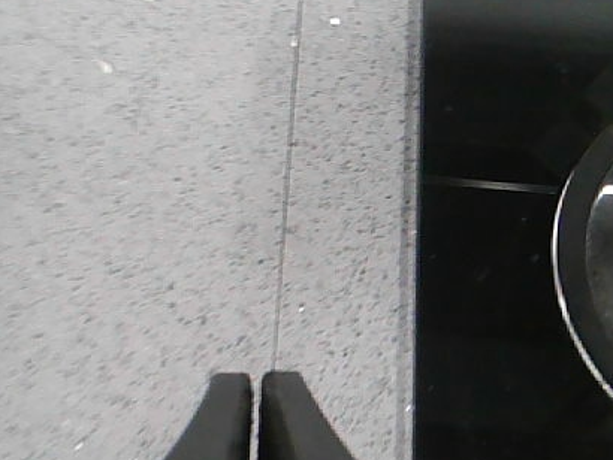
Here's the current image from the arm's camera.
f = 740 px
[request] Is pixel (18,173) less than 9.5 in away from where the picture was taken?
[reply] no
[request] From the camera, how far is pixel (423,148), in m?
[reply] 0.352 m
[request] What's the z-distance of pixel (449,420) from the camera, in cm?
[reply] 31.2 cm
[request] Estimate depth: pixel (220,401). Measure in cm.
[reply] 10.4 cm
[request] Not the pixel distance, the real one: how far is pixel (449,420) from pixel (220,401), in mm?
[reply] 227 mm
